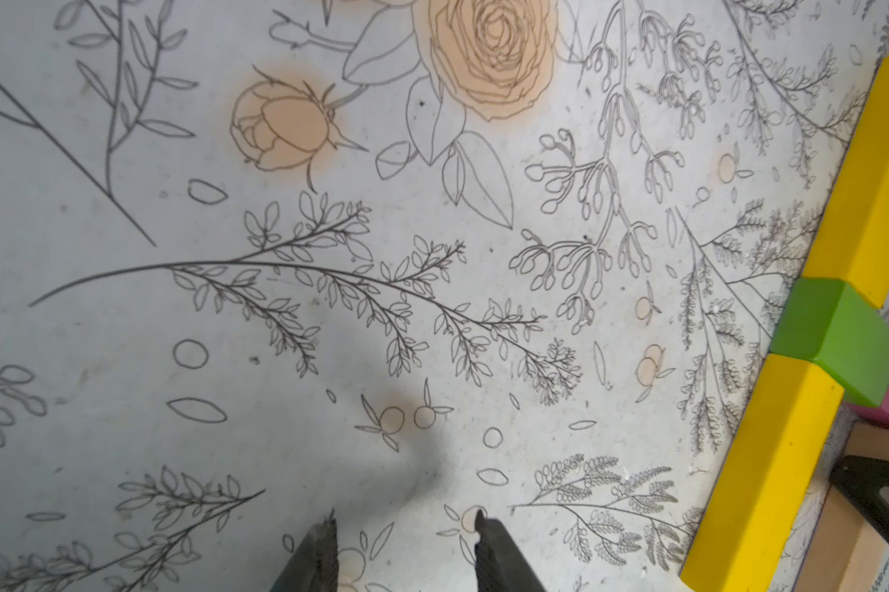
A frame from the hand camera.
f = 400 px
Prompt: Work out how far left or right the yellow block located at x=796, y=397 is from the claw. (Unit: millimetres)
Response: It comes to 145 millimetres to the right.

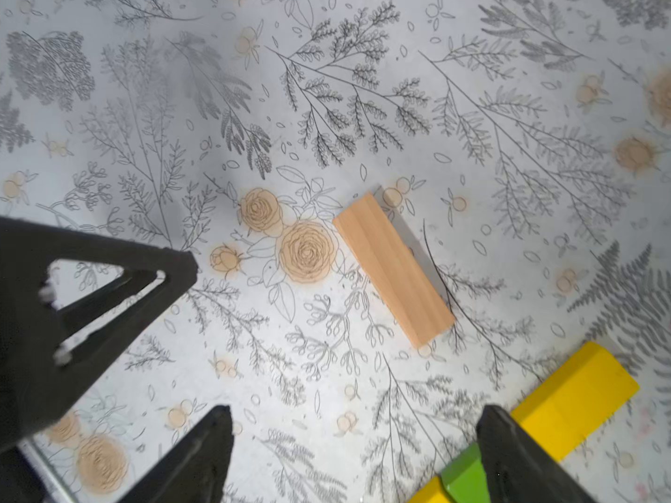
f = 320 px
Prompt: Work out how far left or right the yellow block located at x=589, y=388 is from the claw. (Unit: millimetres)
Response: It comes to 132 millimetres to the right.

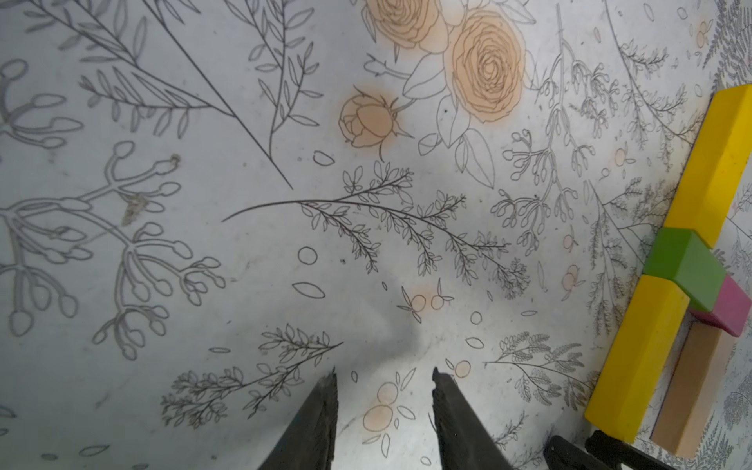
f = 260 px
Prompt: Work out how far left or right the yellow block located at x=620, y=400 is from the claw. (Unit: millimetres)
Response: It comes to 137 millimetres to the right.

